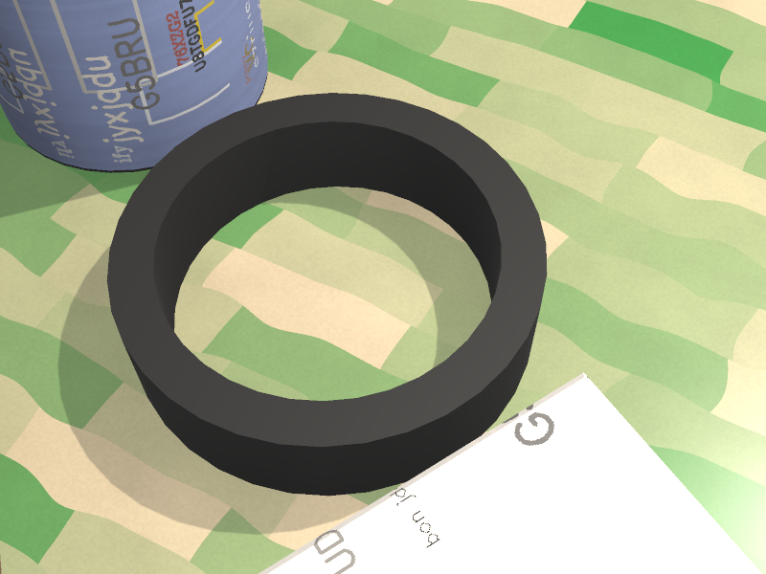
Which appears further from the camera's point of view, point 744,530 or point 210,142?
point 210,142

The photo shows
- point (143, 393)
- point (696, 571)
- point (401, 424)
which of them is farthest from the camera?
point (143, 393)

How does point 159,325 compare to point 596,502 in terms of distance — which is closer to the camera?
point 596,502

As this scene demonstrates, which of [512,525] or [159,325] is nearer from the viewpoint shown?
[512,525]

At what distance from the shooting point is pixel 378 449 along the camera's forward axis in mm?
186

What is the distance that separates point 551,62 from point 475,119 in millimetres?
32

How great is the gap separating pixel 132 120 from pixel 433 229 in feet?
0.26

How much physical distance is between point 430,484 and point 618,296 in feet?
0.47

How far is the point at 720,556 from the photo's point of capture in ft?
0.31

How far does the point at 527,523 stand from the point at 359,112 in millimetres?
153

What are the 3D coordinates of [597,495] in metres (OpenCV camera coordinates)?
(0.022, 0.021, 0.098)

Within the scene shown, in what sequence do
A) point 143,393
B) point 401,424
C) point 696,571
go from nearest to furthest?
1. point 696,571
2. point 401,424
3. point 143,393

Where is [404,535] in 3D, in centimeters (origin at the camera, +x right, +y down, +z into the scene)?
(0.2, 2.5, 9.6)

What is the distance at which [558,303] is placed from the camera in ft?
0.75

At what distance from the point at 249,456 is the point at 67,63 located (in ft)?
0.33

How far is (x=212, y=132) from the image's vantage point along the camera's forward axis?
9.02 inches

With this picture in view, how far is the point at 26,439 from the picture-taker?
21.0cm

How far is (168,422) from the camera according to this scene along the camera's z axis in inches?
8.09

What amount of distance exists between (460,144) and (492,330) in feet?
0.17

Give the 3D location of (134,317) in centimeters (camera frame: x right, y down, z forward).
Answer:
(-5.2, 0.6, 19.9)

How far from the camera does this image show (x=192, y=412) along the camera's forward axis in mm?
186

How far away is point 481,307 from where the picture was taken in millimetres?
228

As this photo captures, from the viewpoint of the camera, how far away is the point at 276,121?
0.23m
